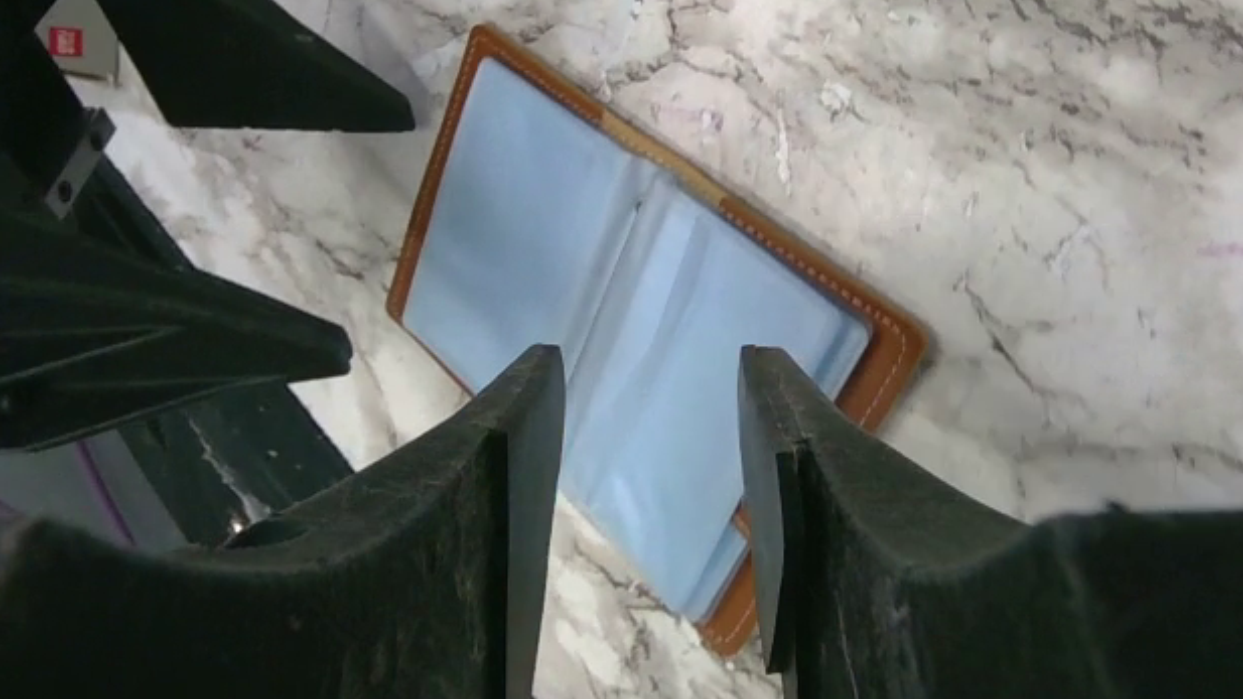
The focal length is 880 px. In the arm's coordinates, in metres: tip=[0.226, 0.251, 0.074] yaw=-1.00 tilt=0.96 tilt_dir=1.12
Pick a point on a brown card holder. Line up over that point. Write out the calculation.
Brown card holder: at (891, 357)
Going straight down, the gripper lands at: (800, 317)
Offset right in the picture: about 0.019 m
Offset up in the picture: about -0.007 m
Picture right, in the arm's axes = (cos(yaw), sin(yaw)) = (cos(-1.00), sin(-1.00)) = (0.540, -0.841)
Picture up, in the arm's axes = (-sin(yaw), cos(yaw)) = (0.841, 0.540)
Move = offset right * picture right + offset up * picture up = 0.019 * (0.540, -0.841) + (-0.007) * (0.841, 0.540) = (0.004, -0.020) m
Goal = tip + move = (0.226, 0.251) + (0.004, -0.020) = (0.230, 0.231) m
Length of the move = sqrt(0.004^2 + (-0.020)^2) = 0.02040 m
Already lined up (within 0.02 m)? 0.02040 >= 0.02, so no
